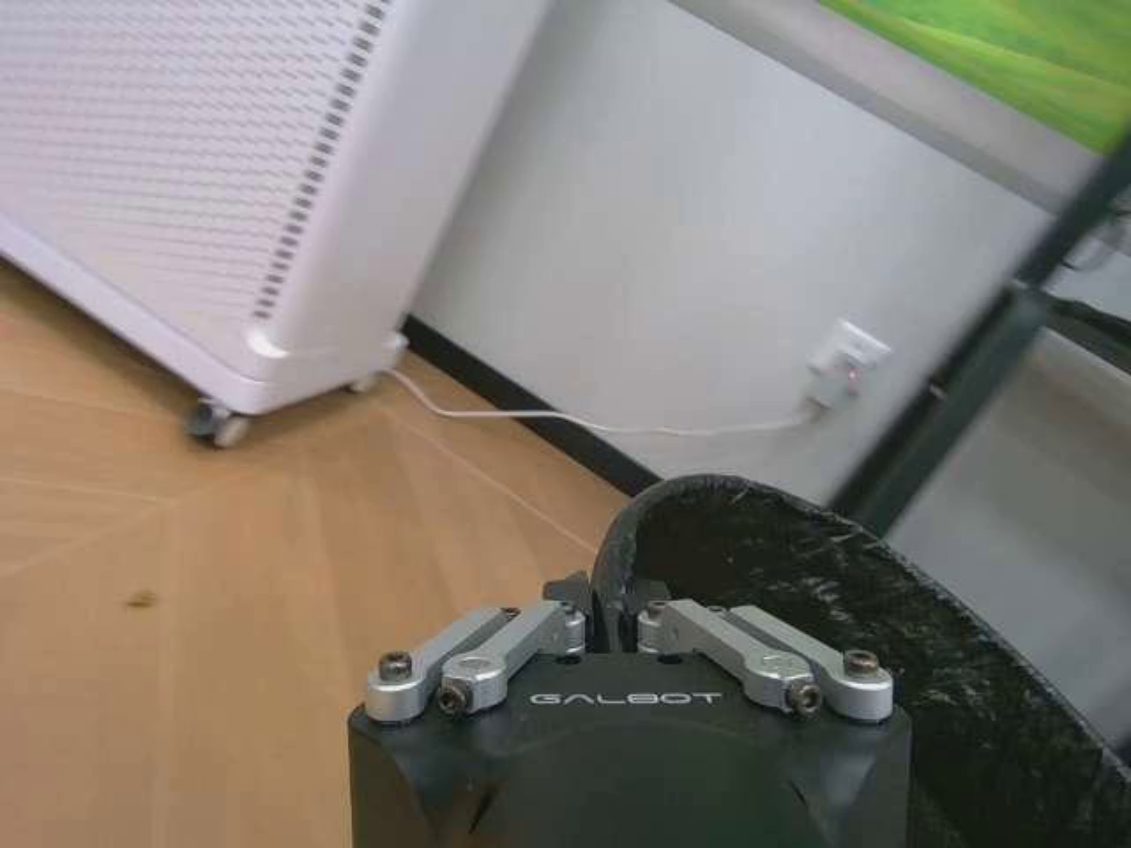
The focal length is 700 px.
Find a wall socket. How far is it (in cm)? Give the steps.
Pixel: (842, 366)
Endpoints: (818, 402), (867, 333)
Apparent size = sqrt((867 - 818)^2 + (402 - 333)^2) = 85 px
Real size ≈ 12.6 cm
Depth = focal length * real size / apparent size = 700 * 12.6 / 85 = 103.8 cm
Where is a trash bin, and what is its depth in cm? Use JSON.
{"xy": [834, 592], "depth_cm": 30.6}
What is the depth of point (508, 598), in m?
0.826
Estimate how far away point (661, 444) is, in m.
1.190
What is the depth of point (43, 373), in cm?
74.3
